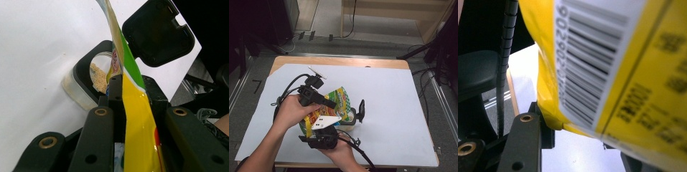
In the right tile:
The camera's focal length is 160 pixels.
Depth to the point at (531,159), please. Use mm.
56 millimetres

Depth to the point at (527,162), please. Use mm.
54 millimetres

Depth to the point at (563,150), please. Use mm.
185 millimetres

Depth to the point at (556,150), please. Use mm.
186 millimetres

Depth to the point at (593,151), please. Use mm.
178 millimetres

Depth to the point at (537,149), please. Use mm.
61 millimetres

